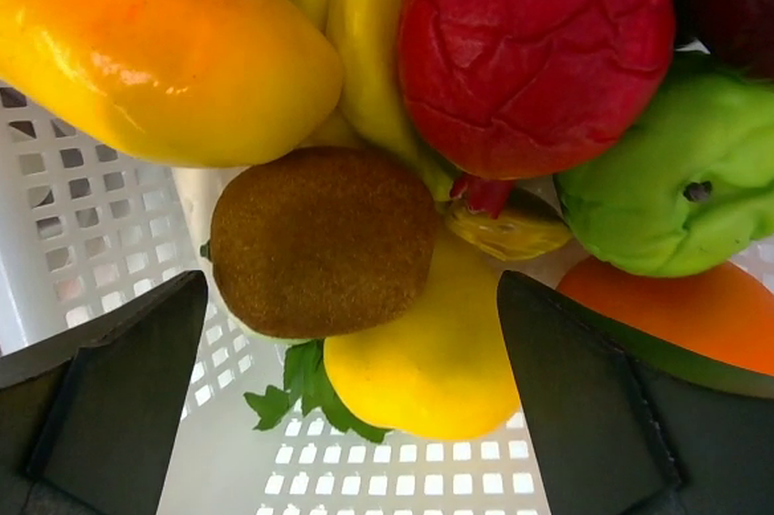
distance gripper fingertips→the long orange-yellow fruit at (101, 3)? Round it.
Approximately 9 cm.
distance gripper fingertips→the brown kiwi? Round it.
Approximately 2 cm.
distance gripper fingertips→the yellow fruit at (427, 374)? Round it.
Approximately 4 cm.
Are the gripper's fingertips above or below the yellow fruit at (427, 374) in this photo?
Above.
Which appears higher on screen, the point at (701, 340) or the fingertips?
The fingertips.
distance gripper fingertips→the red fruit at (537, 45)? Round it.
Approximately 8 cm.
